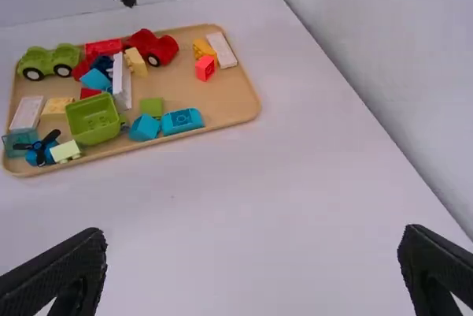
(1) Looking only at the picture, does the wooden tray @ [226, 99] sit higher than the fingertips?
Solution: yes
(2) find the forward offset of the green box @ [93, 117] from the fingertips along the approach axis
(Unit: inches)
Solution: 13.9 inches
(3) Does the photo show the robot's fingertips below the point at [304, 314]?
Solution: no
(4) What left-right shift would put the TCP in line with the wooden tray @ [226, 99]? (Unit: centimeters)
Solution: left 4.8 centimeters
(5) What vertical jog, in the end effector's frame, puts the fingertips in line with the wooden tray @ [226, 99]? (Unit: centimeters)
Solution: down 10.9 centimeters
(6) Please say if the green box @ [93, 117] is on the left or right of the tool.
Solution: left
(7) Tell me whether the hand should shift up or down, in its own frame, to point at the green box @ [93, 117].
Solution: down
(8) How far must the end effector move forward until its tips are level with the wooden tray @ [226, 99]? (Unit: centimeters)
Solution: 42.4 centimeters
